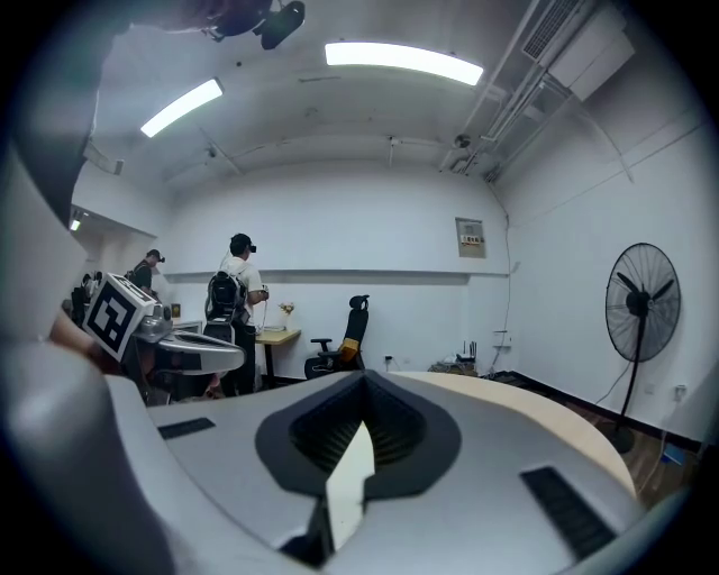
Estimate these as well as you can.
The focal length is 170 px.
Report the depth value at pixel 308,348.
about 193.5 centimeters
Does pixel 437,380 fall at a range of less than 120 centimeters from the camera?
yes
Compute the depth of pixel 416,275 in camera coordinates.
about 201.0 centimeters
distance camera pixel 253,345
about 122.5 centimeters
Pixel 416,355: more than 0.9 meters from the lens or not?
yes
